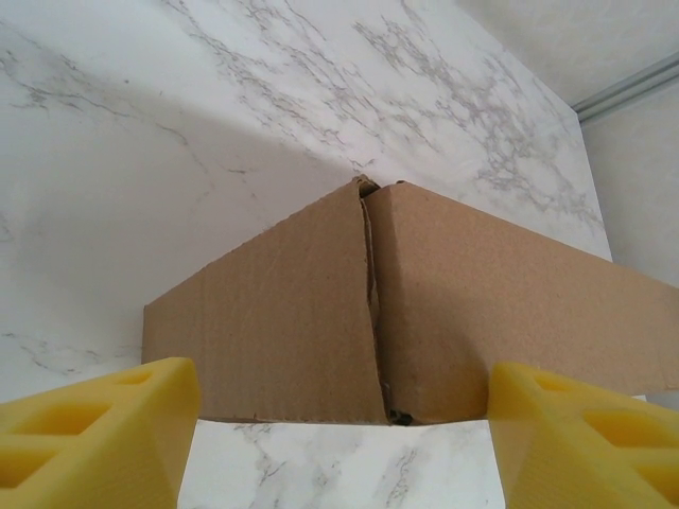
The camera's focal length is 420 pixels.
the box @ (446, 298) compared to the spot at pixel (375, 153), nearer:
The box @ (446, 298)
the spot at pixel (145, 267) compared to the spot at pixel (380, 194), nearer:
The spot at pixel (380, 194)
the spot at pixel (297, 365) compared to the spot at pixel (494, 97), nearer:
The spot at pixel (297, 365)
